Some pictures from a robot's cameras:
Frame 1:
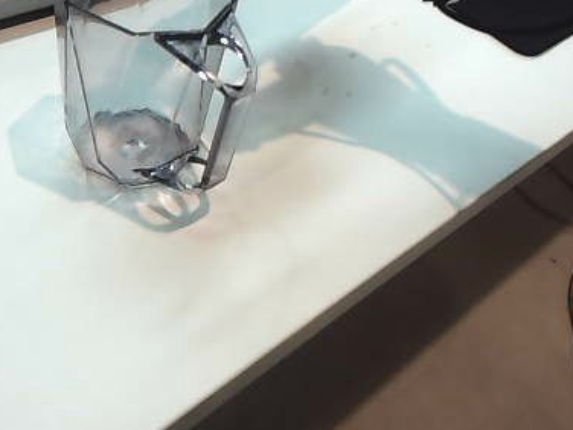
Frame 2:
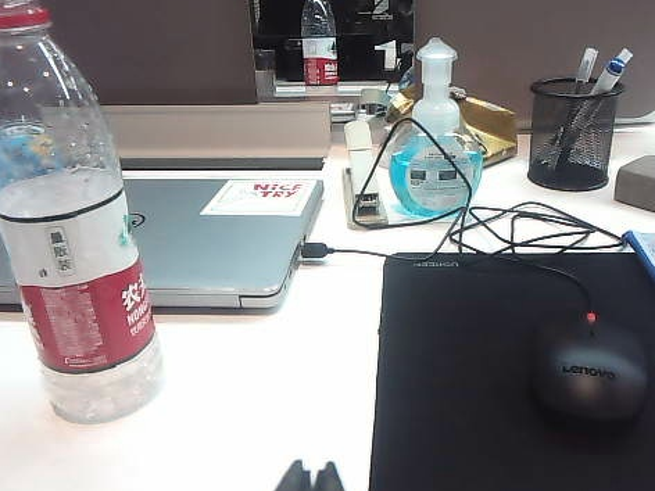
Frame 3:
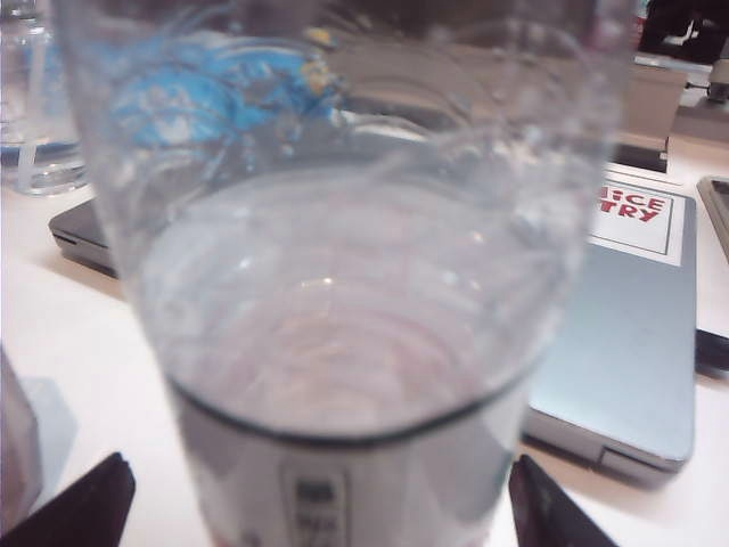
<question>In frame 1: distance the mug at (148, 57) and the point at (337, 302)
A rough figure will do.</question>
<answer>0.15 meters</answer>
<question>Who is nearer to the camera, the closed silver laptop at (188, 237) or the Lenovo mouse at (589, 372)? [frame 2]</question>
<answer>The Lenovo mouse</answer>
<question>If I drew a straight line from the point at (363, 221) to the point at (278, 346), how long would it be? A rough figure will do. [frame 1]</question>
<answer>0.09 meters</answer>
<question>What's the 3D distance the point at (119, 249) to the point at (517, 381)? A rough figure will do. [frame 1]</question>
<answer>1.07 meters</answer>
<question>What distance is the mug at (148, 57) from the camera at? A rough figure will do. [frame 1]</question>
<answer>0.29 meters</answer>
